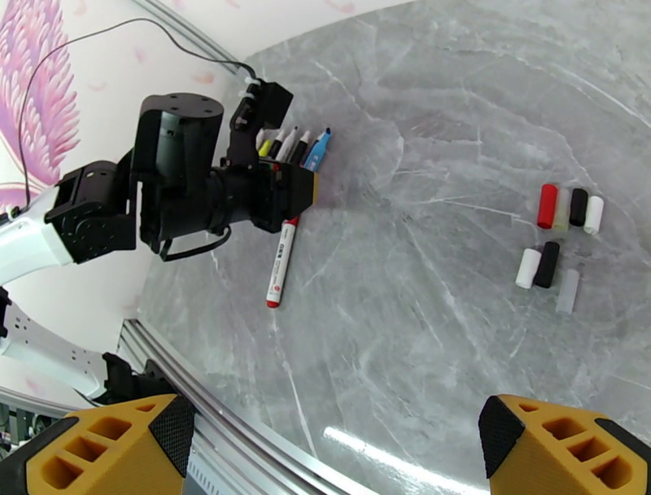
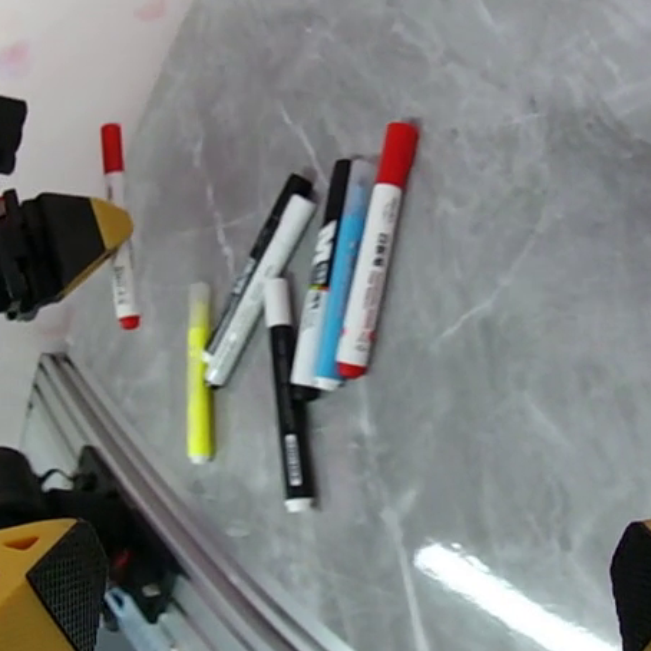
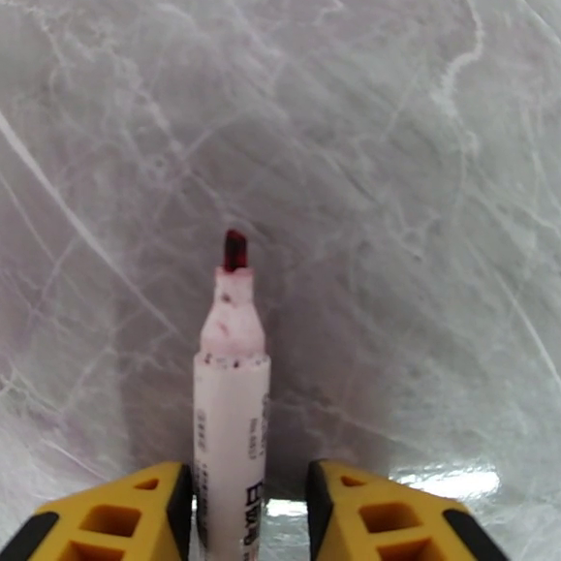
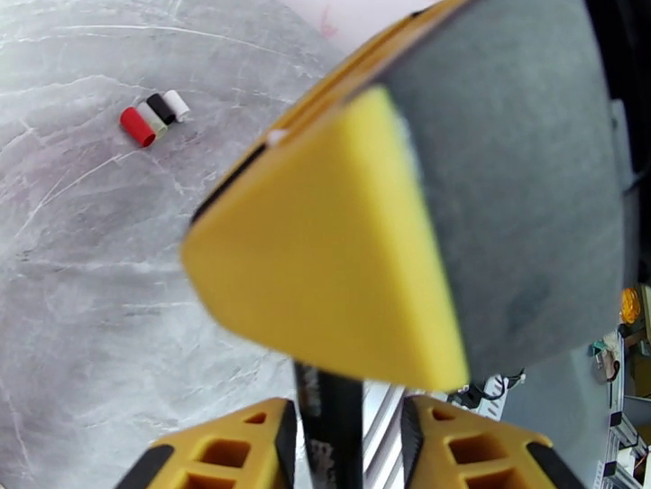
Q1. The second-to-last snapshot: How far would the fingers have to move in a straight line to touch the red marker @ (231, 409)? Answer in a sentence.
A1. Measured from the fingertips, the red marker @ (231, 409) is 3.0 cm away.

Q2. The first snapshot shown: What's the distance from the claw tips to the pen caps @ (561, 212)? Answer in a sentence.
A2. Distance from the claw tips to the pen caps @ (561, 212) is estimated at 26.3 cm.

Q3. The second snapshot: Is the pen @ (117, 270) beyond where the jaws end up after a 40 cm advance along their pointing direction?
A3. No.

